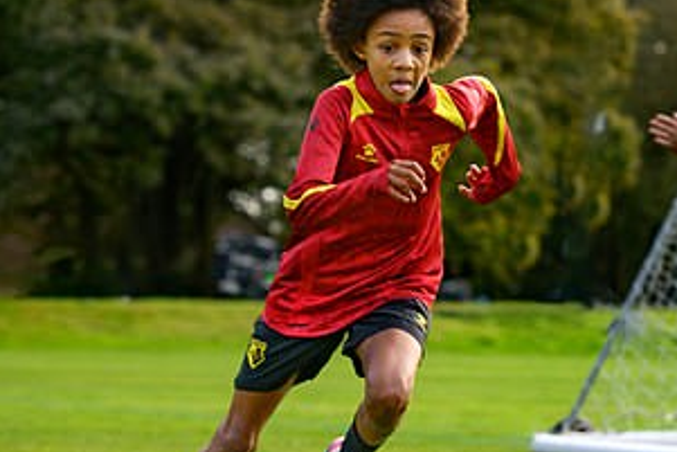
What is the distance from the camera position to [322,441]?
1312 centimetres

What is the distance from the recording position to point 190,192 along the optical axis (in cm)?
3807

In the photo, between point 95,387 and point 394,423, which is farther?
point 95,387

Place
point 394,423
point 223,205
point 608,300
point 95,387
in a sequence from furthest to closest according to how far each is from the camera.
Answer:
point 608,300, point 223,205, point 95,387, point 394,423

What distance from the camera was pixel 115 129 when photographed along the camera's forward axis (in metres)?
32.9

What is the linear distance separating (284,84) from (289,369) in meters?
27.1

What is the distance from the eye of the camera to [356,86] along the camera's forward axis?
6.05 m

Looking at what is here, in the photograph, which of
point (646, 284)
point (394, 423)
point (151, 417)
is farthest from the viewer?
point (151, 417)

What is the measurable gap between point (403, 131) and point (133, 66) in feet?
86.6

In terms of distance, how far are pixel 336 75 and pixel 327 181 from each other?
28.3m

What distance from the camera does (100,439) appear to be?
1292 centimetres

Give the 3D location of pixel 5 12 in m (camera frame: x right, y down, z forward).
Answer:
(-5.46, -3.50, 32.09)

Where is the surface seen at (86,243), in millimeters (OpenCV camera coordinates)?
(-4869, 356, 37487)

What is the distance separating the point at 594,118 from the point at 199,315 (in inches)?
452

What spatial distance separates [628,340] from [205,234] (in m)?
25.6

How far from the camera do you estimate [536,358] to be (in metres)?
27.4

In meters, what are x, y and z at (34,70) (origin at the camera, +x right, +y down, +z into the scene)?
(-5.03, -2.57, 32.35)

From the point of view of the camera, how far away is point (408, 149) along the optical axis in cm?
606

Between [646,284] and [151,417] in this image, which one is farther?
[151,417]

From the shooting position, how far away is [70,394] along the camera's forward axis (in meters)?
17.3

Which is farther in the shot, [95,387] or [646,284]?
[95,387]

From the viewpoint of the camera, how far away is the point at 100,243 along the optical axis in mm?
38576

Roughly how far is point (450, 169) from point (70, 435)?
802 inches
